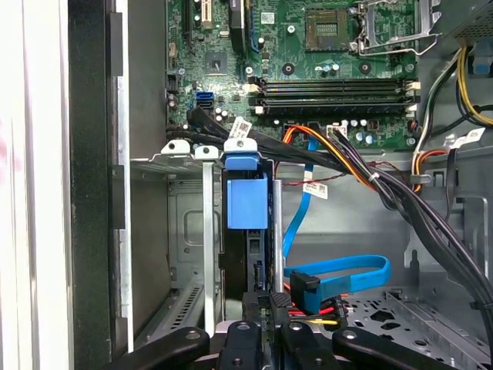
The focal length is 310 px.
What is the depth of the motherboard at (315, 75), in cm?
30.5
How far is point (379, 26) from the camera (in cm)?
30.0
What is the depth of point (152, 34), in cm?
26.2
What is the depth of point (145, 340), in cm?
19.2
